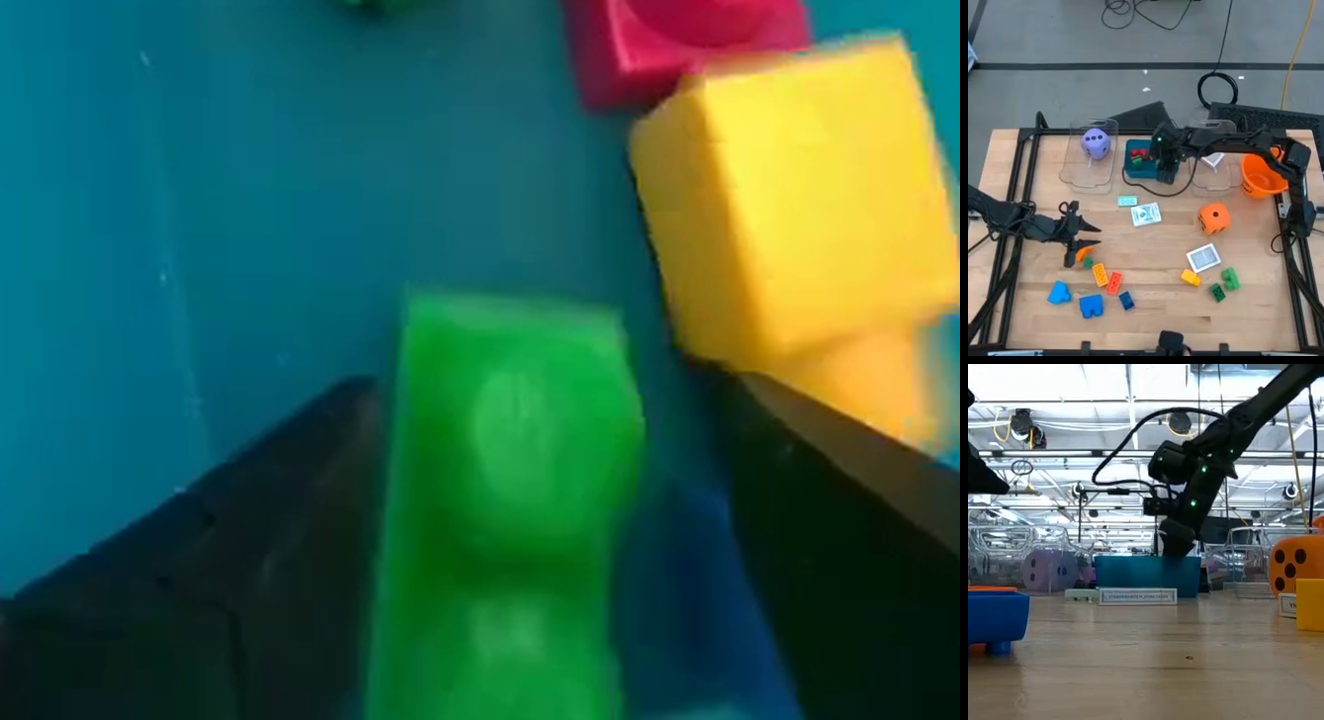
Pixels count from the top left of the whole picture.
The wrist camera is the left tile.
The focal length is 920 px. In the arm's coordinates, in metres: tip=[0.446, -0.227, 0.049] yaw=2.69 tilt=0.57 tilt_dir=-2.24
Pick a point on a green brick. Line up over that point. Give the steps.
Green brick: at (509, 486)
Going straight down, the gripper lands at: (548, 406)
Gap right in the image ≈ -0.005 m
Gap up in the image ≈ -0.009 m
Image right, in the arm's axes = (cos(yaw), sin(yaw)) = (cos(2.69), sin(2.69)) = (-0.900, 0.436)
Image up, in the arm's axes = (-sin(yaw), cos(yaw)) = (-0.436, -0.900)
Move = gap right * image right + gap up * image up = -0.005 * (-0.900, 0.436) + (-0.009) * (-0.436, -0.900) = (0.008, 0.006) m
Target = tip + move = (0.446, -0.227) + (0.008, 0.006) = (0.454, -0.221) m
Length of the move = sqrt(0.008^2 + 0.006^2) = 0.010 m
Already lined up (within 0.02 m)? 0.010 < 0.02, so yes
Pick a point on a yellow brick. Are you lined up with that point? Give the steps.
Yellow brick: at (804, 218)
Going straight down, the gripper lands at: (548, 406)
Gap right in the image ≈ 0.035 m
Gap up in the image ≈ 0.025 m
Image right, in the arm's axes = (cos(yaw), sin(yaw)) = (cos(2.69), sin(2.69)) = (-0.900, 0.436)
Image up, in the arm's axes = (-sin(yaw), cos(yaw)) = (-0.436, -0.900)
Move = gap right * image right + gap up * image up = 0.035 * (-0.900, 0.436) + 0.025 * (-0.436, -0.900) = (-0.042, -0.007) m
Target = tip + move = (0.446, -0.227) + (-0.042, -0.007) = (0.404, -0.234) m
Length of the move = sqrt((-0.042)^2 + (-0.007)^2) = 0.043 m
Lined up (within 0.02 m)? 0.043 >= 0.02, so no
